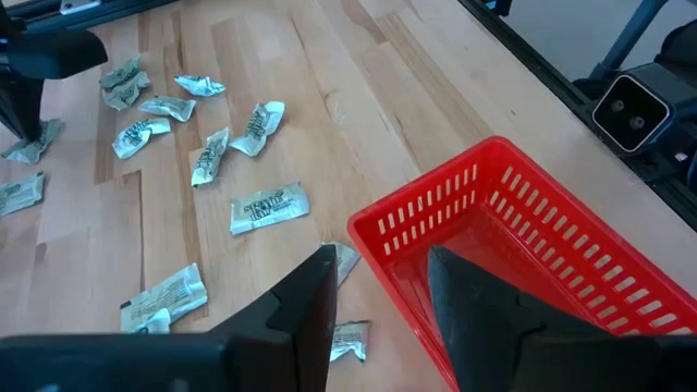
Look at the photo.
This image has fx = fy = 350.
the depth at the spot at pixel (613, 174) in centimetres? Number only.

25.5

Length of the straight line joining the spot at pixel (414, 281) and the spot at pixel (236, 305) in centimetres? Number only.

12.0

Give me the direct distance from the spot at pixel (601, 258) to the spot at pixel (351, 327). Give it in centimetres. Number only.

14.3

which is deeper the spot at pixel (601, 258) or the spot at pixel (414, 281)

spot at pixel (414, 281)

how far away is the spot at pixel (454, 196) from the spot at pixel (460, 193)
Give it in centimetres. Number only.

0.5

